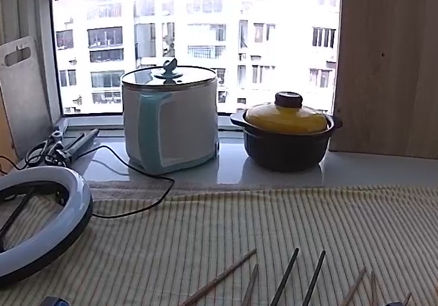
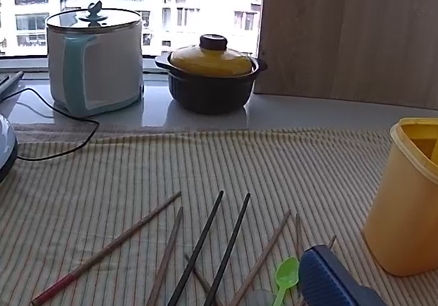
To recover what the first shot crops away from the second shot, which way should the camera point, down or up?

Down.

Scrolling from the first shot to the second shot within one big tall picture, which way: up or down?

Down.

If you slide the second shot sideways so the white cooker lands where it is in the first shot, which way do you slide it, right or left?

Right.

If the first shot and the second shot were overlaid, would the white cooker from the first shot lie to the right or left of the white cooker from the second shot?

Right.

